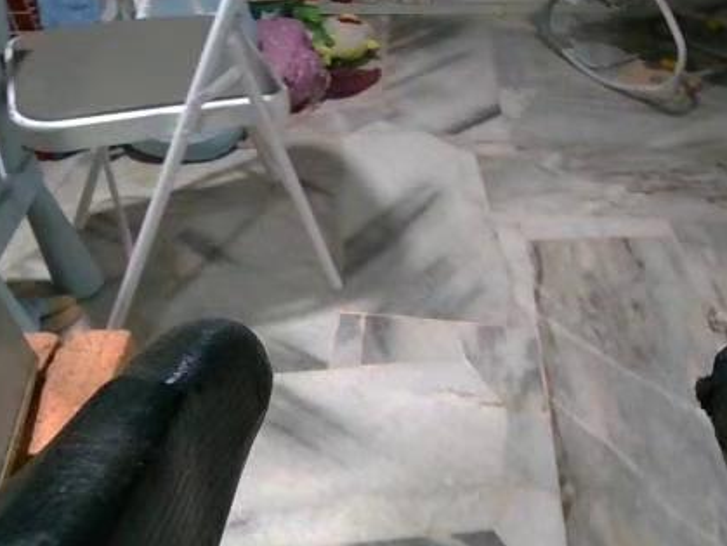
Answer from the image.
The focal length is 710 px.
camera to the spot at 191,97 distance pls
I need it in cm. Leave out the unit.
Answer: 99.8
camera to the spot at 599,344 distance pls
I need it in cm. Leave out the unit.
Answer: 118.5
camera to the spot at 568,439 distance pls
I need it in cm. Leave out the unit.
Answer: 103.6
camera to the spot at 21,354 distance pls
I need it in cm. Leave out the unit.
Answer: 87.0
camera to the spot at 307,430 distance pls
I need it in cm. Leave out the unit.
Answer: 107.6
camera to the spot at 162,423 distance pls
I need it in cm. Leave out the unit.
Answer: 7.2
